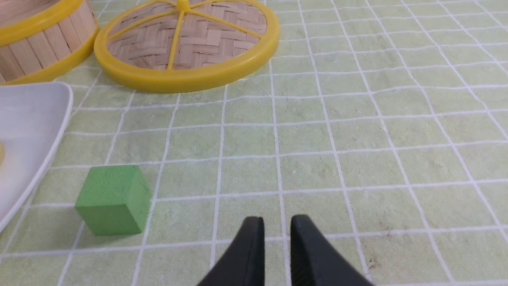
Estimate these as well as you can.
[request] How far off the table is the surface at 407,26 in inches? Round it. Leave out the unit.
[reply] 0
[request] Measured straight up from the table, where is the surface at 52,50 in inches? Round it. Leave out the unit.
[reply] 1
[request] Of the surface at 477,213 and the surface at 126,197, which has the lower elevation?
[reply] surface at 477,213
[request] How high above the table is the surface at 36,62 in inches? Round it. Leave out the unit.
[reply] 1
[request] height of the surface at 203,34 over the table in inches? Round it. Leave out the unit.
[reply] 1
